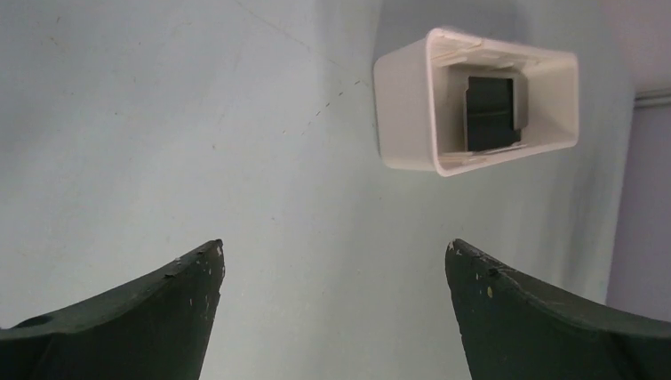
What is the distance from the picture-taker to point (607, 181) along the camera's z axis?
2.333 feet

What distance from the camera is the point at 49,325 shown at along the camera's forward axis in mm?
67

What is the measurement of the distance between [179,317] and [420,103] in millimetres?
203

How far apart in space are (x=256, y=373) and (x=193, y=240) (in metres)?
0.097

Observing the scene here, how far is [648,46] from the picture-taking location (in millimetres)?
681

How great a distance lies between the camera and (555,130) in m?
0.429

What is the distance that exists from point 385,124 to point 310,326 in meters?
0.158

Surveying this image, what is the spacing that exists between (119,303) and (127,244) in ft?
0.399

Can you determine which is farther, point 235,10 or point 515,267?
point 515,267

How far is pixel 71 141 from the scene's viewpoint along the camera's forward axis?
17.5 cm

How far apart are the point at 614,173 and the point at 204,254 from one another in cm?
85.7

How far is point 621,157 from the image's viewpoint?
76.9cm

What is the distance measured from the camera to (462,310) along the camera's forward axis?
12.6 centimetres

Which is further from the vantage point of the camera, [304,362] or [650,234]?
[650,234]

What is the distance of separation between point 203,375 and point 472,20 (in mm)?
393

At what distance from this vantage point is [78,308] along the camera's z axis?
0.082 metres

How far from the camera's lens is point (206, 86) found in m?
0.216

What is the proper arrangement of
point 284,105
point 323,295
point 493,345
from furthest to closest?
point 323,295 → point 284,105 → point 493,345

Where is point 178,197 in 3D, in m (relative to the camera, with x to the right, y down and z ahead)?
(-0.085, 0.004, 0.207)

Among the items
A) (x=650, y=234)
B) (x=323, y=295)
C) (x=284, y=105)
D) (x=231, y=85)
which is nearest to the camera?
(x=231, y=85)

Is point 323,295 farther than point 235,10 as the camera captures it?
Yes

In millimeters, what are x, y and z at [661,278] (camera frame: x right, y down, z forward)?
(618, 168, 710)

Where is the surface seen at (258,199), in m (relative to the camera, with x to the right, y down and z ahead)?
(-0.048, 0.006, 0.238)
